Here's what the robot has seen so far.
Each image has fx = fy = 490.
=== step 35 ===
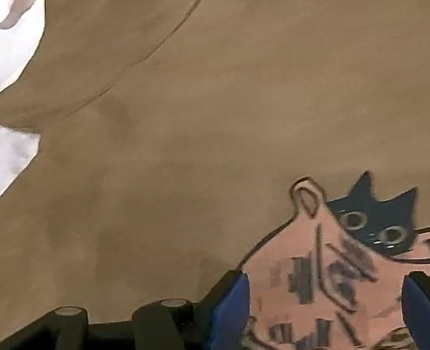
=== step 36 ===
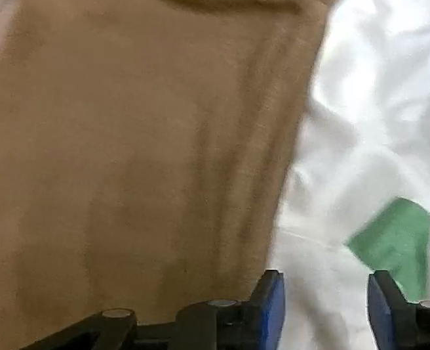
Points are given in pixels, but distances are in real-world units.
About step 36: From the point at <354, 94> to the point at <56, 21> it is 22.8 centimetres.
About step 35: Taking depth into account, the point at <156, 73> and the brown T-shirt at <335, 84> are 11.7 centimetres apart.
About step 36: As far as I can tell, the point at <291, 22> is 25.7 centimetres from the camera.
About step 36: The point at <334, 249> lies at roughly 23.1 centimetres from the camera.
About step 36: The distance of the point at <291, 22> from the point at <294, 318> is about 15.6 centimetres.
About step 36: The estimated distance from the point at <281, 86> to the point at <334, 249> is 8.5 centimetres.
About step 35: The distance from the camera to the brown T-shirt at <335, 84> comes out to 28.0 centimetres.
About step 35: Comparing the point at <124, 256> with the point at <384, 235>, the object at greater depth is the point at <124, 256>.
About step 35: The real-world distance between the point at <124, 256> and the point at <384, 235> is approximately 13.3 centimetres.
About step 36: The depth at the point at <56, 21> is 34.4 centimetres.
